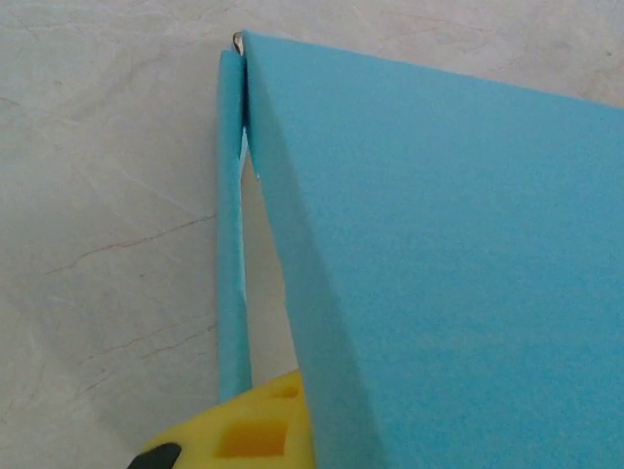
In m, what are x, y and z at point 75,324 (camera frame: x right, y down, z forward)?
(-0.061, 0.023, 0.115)

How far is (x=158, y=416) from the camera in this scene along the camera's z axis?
113 millimetres

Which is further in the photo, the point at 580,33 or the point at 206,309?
the point at 580,33

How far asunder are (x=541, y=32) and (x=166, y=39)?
0.20m

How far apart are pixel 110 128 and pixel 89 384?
0.248 feet

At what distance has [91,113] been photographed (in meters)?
0.14

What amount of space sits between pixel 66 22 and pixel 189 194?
0.243 ft

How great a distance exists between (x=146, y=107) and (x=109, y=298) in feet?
0.21

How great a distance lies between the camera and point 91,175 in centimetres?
13.0

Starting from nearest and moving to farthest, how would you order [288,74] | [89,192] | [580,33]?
1. [288,74]
2. [89,192]
3. [580,33]

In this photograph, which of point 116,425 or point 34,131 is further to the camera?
point 34,131

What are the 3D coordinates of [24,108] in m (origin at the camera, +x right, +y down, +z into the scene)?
(-0.086, -0.038, 0.132)

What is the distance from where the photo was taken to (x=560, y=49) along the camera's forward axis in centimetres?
23.3

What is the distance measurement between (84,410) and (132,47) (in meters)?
0.12

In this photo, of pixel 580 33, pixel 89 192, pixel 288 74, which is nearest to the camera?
pixel 288 74

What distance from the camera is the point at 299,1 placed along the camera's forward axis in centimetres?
18.6

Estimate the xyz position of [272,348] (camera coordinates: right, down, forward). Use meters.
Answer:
(-0.011, 0.032, 0.128)

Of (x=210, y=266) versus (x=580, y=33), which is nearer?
(x=210, y=266)

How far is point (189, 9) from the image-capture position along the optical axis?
0.544 feet

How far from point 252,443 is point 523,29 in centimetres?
24.4

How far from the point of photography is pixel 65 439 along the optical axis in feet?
0.34

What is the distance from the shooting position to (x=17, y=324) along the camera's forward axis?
4.35 inches

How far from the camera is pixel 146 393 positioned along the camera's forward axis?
0.11 m
